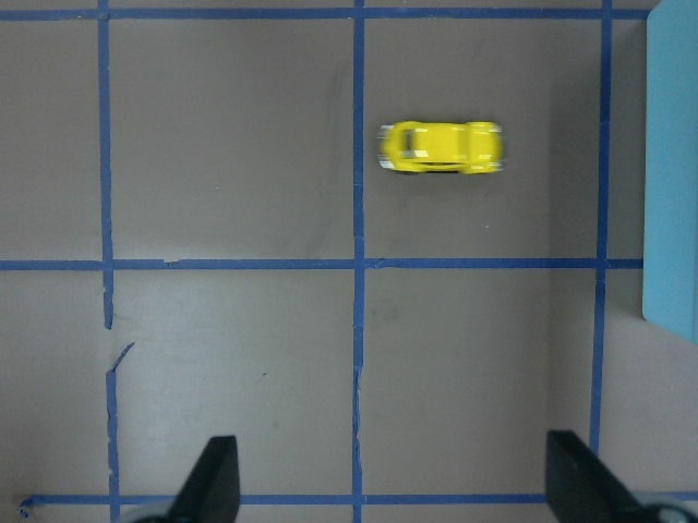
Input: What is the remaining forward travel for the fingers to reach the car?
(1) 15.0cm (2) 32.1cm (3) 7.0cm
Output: (2)
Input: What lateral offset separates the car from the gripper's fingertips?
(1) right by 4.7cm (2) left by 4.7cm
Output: (1)
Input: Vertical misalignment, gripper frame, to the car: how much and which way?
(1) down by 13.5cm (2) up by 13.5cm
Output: (2)
